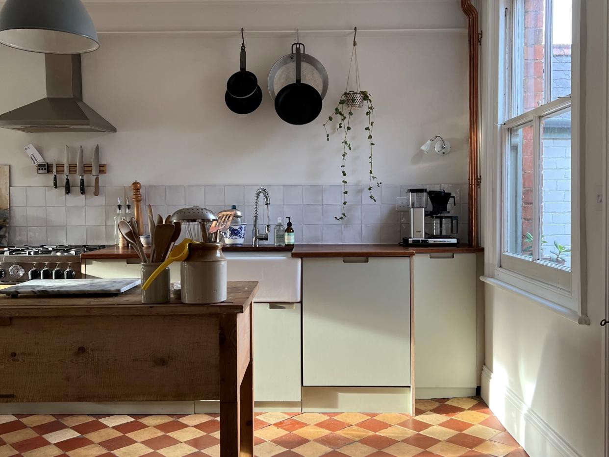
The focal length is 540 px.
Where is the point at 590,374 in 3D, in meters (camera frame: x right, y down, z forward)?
(1.08, 0.55, 2.04)

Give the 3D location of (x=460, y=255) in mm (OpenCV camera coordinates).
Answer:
(949, 163, 3299)

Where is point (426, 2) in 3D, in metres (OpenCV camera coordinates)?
(0.83, -1.54, 3.70)

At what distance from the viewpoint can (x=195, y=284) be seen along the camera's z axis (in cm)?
161

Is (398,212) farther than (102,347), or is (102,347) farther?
(398,212)

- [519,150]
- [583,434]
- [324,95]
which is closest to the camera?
[583,434]

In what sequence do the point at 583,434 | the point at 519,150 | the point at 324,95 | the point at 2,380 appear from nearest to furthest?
the point at 2,380, the point at 583,434, the point at 519,150, the point at 324,95

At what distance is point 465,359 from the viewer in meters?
3.32

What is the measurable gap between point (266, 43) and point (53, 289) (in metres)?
2.59

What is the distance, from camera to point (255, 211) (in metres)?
3.75

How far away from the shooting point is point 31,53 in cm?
378

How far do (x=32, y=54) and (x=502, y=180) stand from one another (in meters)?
3.28

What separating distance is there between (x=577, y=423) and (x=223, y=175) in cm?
260

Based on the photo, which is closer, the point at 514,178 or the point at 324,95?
the point at 514,178

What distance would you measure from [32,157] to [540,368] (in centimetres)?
346

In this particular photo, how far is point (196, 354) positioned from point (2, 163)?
2.97 metres

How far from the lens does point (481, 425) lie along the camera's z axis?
9.74 ft

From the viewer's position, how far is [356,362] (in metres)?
3.17

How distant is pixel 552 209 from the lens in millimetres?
2479

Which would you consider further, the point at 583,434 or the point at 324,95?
the point at 324,95

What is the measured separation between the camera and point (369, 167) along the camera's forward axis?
3787mm

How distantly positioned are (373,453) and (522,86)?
6.74 feet

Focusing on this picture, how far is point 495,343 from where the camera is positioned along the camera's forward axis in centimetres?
314
